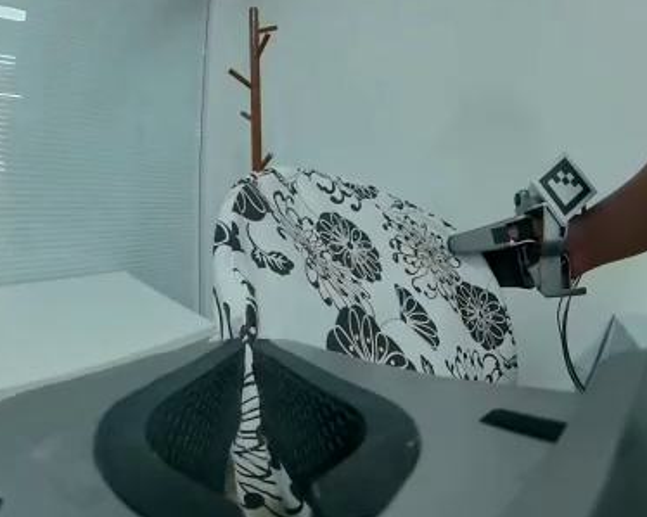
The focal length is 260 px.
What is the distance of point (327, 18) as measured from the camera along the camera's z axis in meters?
0.79

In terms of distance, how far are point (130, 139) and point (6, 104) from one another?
1.622ft

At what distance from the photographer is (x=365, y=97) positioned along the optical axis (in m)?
0.89

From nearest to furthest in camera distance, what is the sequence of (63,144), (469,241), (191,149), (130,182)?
(469,241) < (63,144) < (130,182) < (191,149)

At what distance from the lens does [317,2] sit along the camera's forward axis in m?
0.77

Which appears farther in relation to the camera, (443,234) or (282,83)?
(282,83)

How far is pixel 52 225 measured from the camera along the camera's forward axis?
569 mm

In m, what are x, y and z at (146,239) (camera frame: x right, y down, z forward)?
(-0.722, -0.060, 0.909)

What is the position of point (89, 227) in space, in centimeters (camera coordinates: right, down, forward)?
(-83.7, -8.5, 69.2)

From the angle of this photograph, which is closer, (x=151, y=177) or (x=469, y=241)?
(x=469, y=241)

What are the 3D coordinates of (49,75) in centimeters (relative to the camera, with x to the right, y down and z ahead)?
(-90.7, -62.4, 42.4)

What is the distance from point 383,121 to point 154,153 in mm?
935

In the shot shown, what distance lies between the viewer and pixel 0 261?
1.400ft

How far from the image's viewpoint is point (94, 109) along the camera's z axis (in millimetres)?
610

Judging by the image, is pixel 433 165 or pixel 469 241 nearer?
pixel 469 241

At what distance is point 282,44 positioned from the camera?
2.948 feet

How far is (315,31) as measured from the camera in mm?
835

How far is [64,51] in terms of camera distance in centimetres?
43.9

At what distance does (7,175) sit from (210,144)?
88.5 centimetres

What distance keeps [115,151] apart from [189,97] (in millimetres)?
476

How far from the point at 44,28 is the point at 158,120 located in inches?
24.22

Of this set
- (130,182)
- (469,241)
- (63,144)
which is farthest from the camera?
(130,182)

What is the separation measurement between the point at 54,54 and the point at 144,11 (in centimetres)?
49.5
